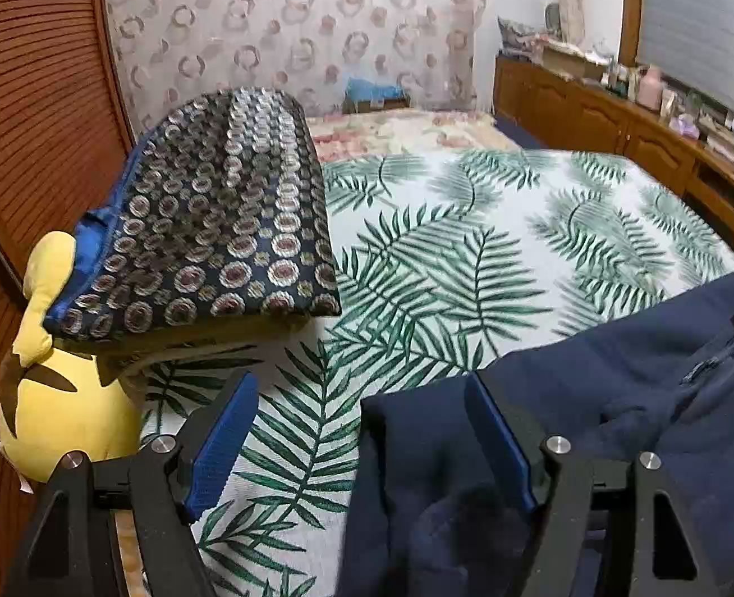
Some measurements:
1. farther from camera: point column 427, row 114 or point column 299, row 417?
point column 427, row 114
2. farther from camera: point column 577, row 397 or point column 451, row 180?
point column 451, row 180
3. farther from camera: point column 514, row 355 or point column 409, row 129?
point column 409, row 129
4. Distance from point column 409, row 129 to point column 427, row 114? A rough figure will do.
I'd say 216 mm.
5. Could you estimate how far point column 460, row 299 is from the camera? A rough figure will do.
Point column 460, row 299 sits about 226 mm away.
